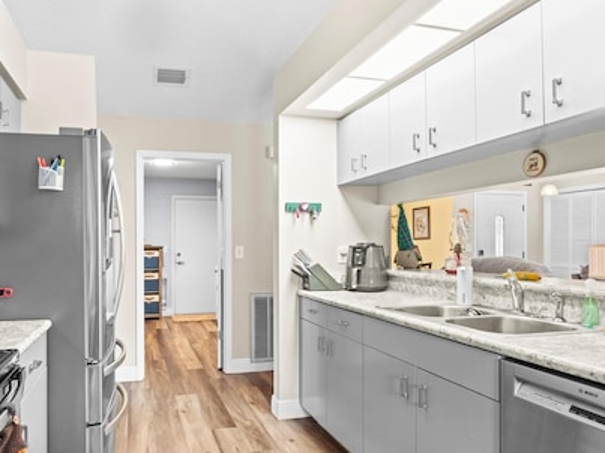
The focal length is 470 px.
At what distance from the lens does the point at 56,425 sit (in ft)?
6.31

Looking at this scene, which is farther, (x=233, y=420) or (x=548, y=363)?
(x=233, y=420)

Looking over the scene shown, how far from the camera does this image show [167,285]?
26.3ft

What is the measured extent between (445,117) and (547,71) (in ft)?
1.96

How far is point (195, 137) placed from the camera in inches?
183

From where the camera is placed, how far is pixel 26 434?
1.51 meters

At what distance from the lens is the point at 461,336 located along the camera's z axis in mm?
1708

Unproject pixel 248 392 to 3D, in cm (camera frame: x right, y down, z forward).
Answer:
(-47, 141, 390)

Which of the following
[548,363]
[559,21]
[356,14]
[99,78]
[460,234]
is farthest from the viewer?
[99,78]

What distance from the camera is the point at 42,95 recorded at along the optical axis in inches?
114

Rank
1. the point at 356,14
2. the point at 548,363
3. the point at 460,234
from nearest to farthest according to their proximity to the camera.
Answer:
1. the point at 548,363
2. the point at 356,14
3. the point at 460,234

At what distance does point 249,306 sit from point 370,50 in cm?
295

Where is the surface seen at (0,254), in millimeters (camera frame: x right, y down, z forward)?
(-1318, 120, 1919)

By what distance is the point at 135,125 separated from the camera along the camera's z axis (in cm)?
445

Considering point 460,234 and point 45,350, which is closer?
point 45,350

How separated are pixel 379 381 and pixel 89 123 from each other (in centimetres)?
233

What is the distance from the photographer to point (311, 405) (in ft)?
10.2

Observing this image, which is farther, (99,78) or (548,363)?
(99,78)

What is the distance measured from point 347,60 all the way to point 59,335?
194cm

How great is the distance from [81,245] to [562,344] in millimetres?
1882

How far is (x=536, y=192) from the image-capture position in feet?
7.71

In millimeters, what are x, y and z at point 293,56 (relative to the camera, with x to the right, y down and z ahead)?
(-74, -1126, 3214)

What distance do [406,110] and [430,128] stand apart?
27 cm
